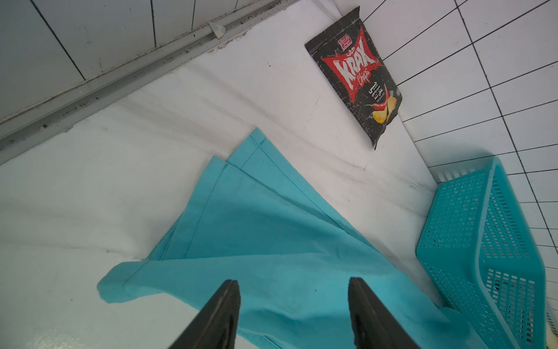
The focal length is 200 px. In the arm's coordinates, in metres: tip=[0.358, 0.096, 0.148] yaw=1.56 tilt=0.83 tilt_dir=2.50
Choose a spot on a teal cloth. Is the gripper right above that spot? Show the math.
Teal cloth: at (258, 231)
Going straight down, the gripper lands at: (217, 244)
Error right in the picture: about 0.046 m
Error up in the picture: about 0.010 m
Picture right, in the arm's axes = (cos(yaw), sin(yaw)) = (cos(1.56), sin(1.56)) = (0.011, 1.000)
Picture up, in the arm's axes = (-sin(yaw), cos(yaw)) = (-1.000, 0.011)
Move = error right * picture right + error up * picture up = 0.046 * (0.011, 1.000) + 0.010 * (-1.000, 0.011) = (-0.009, 0.046) m
Target = tip + move = (0.358, 0.096) + (-0.009, 0.046) = (0.349, 0.142) m
Length of the move = sqrt((-0.009)^2 + 0.046^2) = 0.047 m
Lined up (within 0.02 m)? 0.047 >= 0.02, so no
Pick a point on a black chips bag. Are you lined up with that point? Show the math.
Black chips bag: at (343, 52)
Going straight down, the gripper lands at: (217, 244)
Error right in the picture: about 0.195 m
Error up in the picture: about 0.284 m
Picture right, in the arm's axes = (cos(yaw), sin(yaw)) = (cos(1.56), sin(1.56)) = (0.011, 1.000)
Picture up, in the arm's axes = (-sin(yaw), cos(yaw)) = (-1.000, 0.011)
Move = error right * picture right + error up * picture up = 0.195 * (0.011, 1.000) + 0.284 * (-1.000, 0.011) = (-0.282, 0.198) m
Target = tip + move = (0.358, 0.096) + (-0.282, 0.198) = (0.076, 0.294) m
Length of the move = sqrt((-0.282)^2 + 0.198^2) = 0.345 m
Lined up (within 0.02 m)? 0.345 >= 0.02, so no
